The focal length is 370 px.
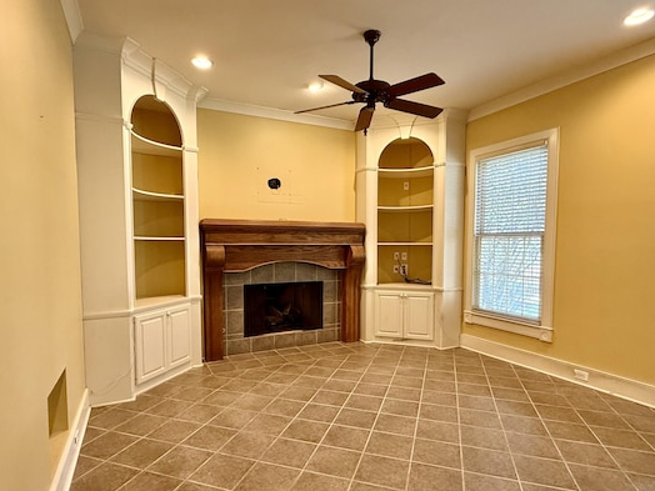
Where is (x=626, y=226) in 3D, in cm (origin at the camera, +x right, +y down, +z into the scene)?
(255, -15, 321)

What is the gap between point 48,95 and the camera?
2028 millimetres

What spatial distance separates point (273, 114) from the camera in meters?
4.59

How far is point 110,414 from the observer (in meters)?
2.74

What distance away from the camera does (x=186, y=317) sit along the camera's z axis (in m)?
3.72

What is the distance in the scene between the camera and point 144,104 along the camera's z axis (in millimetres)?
3730

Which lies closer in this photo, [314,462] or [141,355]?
[314,462]

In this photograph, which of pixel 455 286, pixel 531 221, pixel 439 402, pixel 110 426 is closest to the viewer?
pixel 110 426

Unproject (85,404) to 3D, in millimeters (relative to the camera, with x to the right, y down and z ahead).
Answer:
(-1848, 1215, 2687)

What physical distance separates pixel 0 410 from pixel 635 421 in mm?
3816

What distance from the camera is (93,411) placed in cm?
278

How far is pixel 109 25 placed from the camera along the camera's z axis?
278 cm

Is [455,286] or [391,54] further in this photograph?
[455,286]

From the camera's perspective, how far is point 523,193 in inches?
160

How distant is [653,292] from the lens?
3.03 m

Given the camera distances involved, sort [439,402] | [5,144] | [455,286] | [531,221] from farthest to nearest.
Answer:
[455,286], [531,221], [439,402], [5,144]

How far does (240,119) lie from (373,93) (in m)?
2.13

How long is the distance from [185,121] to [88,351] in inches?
94.0

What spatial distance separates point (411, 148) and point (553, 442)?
3.97 m

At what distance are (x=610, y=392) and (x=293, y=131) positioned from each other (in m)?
4.31

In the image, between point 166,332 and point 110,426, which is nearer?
point 110,426

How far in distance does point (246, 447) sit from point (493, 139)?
161 inches

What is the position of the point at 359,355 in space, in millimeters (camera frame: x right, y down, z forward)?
(378, 1325, 4327)
